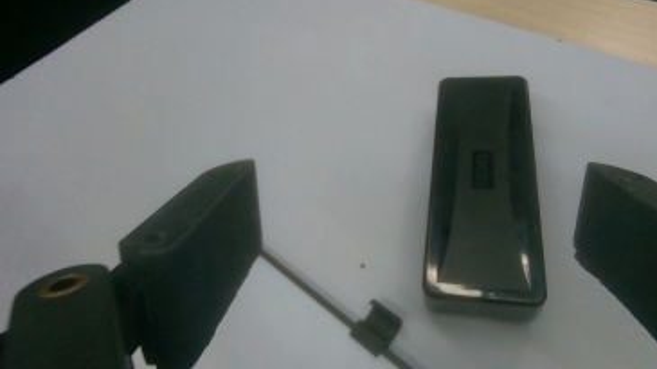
Across, is the glossy black eraser near 483,256 bigger than 3.5 cm? Answer yes or no.
Yes.

What's the distance from my viewpoint to the glossy black eraser near 483,256?
The camera sees the glossy black eraser near 483,256 at a depth of 16.8 cm.

